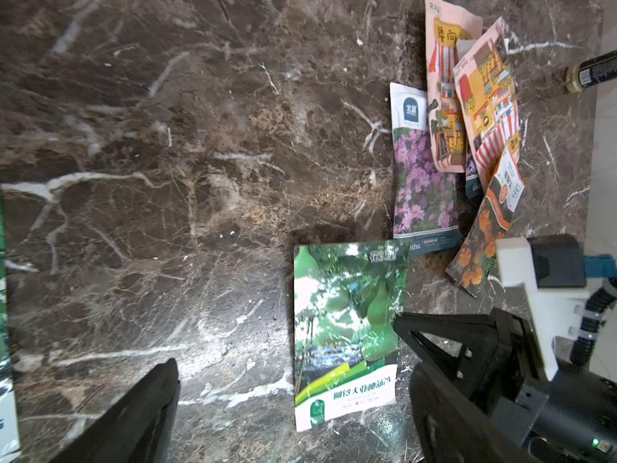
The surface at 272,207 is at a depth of 22.2cm.
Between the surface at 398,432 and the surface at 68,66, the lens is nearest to the surface at 68,66.
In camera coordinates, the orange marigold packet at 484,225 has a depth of 35.4cm.
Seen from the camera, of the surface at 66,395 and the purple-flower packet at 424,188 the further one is the purple-flower packet at 424,188.
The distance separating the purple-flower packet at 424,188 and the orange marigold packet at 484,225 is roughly 11.6cm.
